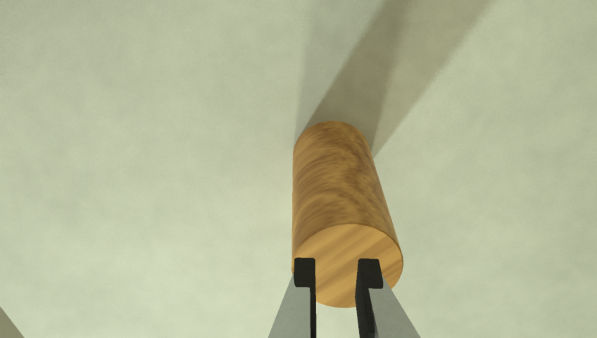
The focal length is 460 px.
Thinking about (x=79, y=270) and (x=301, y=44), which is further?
(x=79, y=270)

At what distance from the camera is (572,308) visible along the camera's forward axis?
306 millimetres

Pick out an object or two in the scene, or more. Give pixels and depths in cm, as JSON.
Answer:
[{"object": "cylinder", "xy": [340, 211], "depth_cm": 16.8}]

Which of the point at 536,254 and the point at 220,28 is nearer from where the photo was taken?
the point at 220,28

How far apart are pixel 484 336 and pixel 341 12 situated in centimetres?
24.2

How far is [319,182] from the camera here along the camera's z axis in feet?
0.621

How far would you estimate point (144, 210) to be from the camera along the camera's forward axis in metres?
0.266

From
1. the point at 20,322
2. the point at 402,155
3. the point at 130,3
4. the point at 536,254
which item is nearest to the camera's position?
the point at 130,3

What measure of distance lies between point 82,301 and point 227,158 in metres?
0.147

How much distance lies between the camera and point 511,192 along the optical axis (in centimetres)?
26.1

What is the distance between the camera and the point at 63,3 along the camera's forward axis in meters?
0.210

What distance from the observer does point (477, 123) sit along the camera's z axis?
0.240m

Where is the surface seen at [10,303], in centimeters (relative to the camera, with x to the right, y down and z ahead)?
(-18.7, 8.7, 30.1)

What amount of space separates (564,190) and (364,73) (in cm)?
13.6

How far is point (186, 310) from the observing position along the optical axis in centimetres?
30.5

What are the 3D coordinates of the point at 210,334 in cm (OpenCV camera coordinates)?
(-6.0, 11.3, 31.6)

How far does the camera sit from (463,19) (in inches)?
8.44

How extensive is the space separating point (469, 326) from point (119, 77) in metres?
0.269
